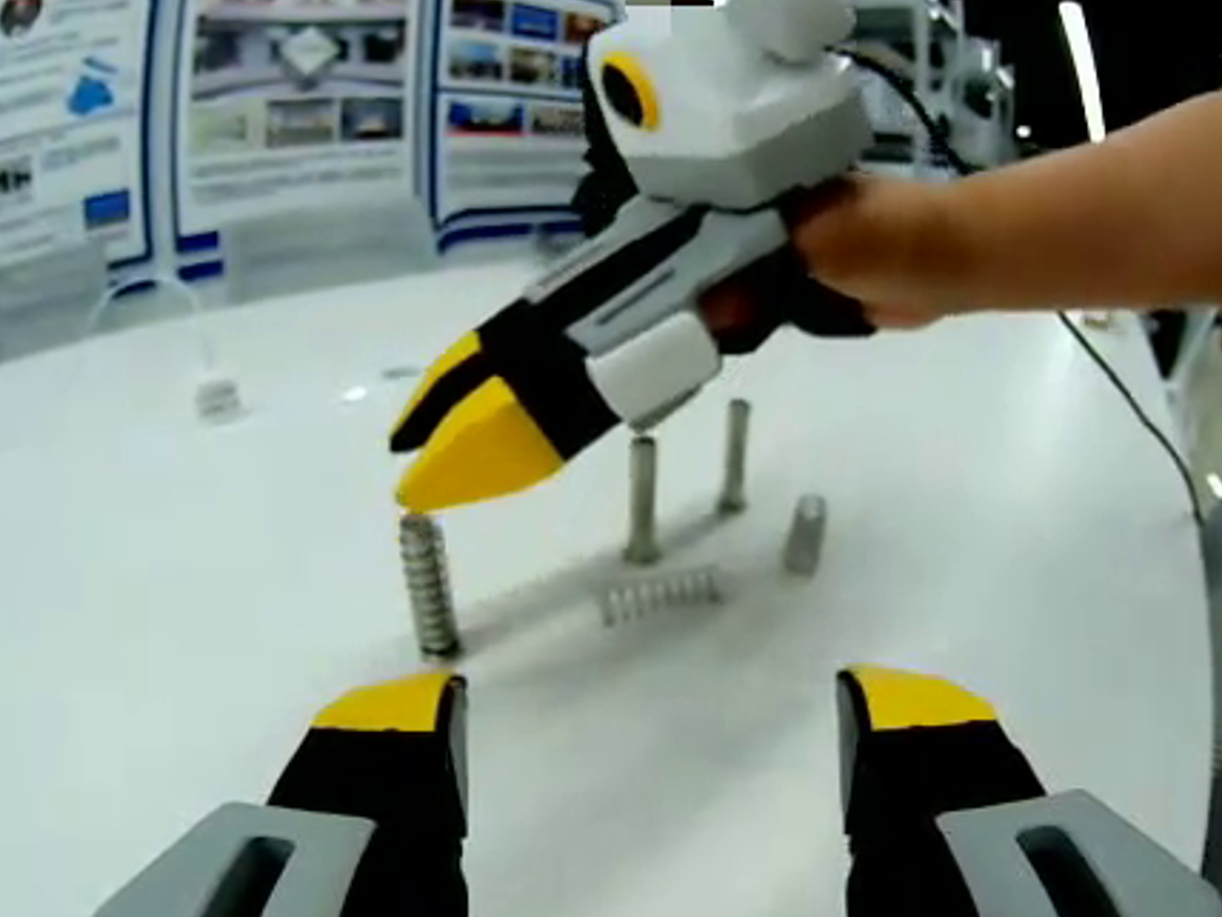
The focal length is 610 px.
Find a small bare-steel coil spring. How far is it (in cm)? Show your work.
Position in the image: (632, 598)
Endpoints: (600, 607), (720, 579)
Size in pixels = √((720 - 600)² + (607 - 579)²) = 123 px
True size ≈ 5.0 cm
Distance = focal length × true size / size in pixels = 610 × 5.0 / 123 = 24.8 cm
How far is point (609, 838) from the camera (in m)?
0.133
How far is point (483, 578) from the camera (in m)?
0.245
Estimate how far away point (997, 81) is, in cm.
275.4
